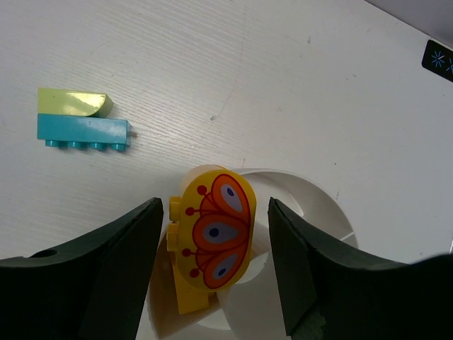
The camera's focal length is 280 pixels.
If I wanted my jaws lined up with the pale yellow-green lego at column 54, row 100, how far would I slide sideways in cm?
Close to 12.3 cm left.
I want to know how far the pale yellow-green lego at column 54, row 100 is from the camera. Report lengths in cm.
The depth is 20.5 cm.
